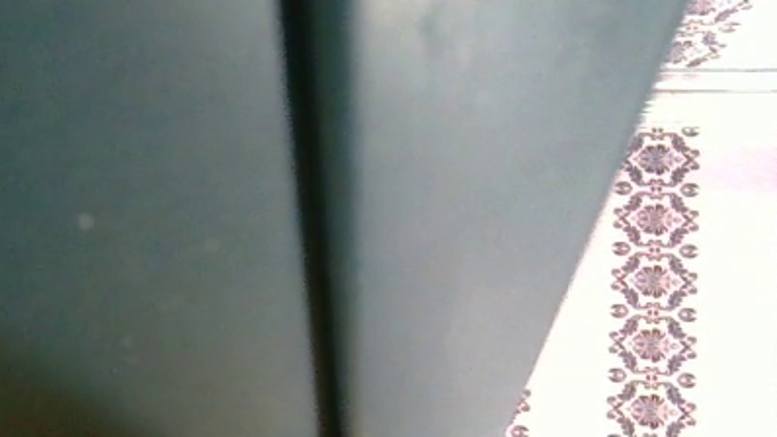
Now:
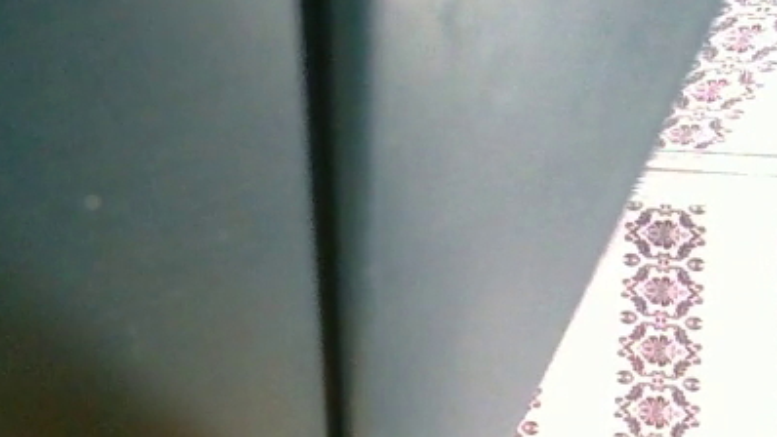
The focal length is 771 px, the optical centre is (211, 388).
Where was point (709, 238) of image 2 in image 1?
[703, 162]
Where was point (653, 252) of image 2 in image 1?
[645, 179]
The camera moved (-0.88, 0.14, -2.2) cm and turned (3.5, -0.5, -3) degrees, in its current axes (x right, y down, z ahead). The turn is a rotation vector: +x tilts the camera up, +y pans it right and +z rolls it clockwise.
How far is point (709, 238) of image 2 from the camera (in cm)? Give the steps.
In image 1: (703, 162)
Lens distortion: small
With the camera's turn undone = (703, 162) rotated by (-3.5, 0.5, 3) degrees = (715, 237)
Parallax in x = 715 - 709 = 6 px, too small to triangulate
Estimated depth ≈ 72.7 cm
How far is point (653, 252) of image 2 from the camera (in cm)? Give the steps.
In image 1: (645, 179)
Lens distortion: small
With the camera's turn undone = (645, 179) rotated by (-3.5, 0.5, 3) degrees = (657, 251)
Parallax in x = 657 - 653 = 4 px, too small to triangulate
Estimated depth ≈ 73.5 cm
